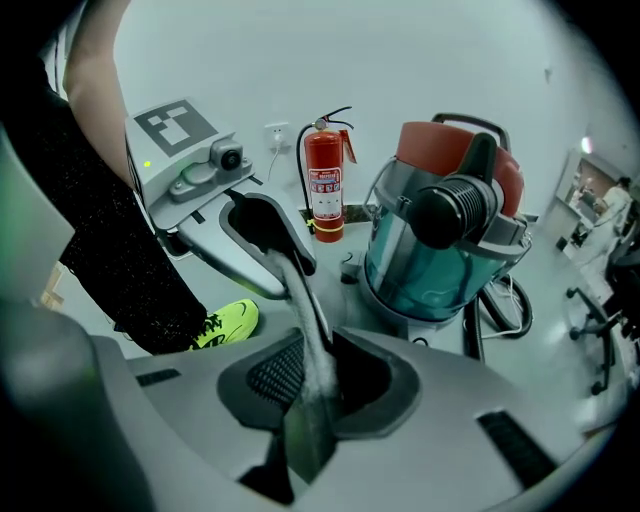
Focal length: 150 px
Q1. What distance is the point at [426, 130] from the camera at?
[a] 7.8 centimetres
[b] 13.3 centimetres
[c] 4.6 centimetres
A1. b

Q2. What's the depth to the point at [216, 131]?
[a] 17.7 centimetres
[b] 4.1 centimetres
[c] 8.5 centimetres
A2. c

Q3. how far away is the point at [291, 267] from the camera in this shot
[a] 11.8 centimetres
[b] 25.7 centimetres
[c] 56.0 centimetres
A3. a

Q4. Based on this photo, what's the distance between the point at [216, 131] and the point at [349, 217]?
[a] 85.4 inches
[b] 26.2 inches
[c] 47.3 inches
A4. b

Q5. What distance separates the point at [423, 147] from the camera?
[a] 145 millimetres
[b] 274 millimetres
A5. a

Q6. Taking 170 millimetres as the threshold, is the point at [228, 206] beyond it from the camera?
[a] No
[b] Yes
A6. a

